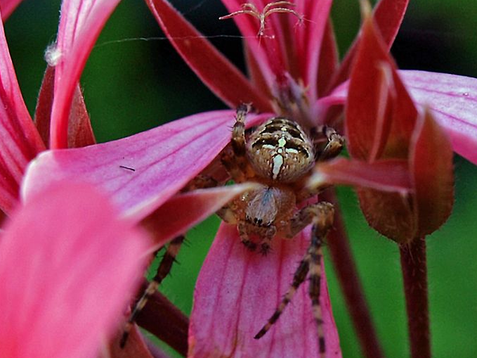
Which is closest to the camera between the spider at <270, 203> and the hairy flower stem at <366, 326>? the spider
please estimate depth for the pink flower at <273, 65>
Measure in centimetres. 10.7 cm
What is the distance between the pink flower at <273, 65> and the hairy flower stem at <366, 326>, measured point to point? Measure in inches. 1.1 in
